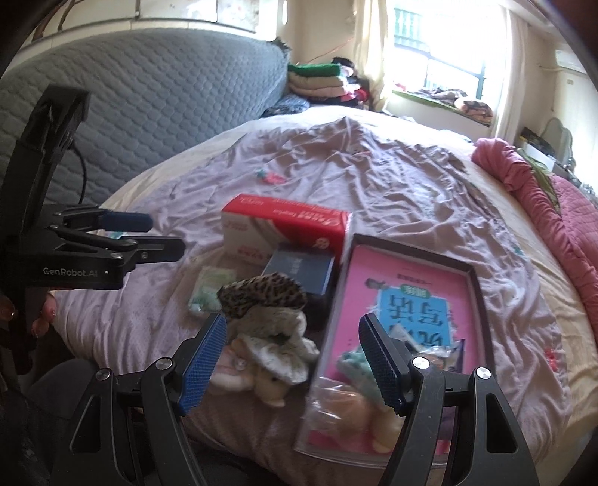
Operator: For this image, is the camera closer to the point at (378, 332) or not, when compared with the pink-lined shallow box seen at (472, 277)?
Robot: Yes.
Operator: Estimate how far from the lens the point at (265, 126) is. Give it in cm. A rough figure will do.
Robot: It's 96cm away.
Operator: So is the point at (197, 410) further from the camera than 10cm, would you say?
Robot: Yes.
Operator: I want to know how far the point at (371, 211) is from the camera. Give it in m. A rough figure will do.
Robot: 0.47m.
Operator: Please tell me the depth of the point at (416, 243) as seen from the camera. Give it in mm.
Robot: About 370mm.
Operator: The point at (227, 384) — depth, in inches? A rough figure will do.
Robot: 7in, roughly.
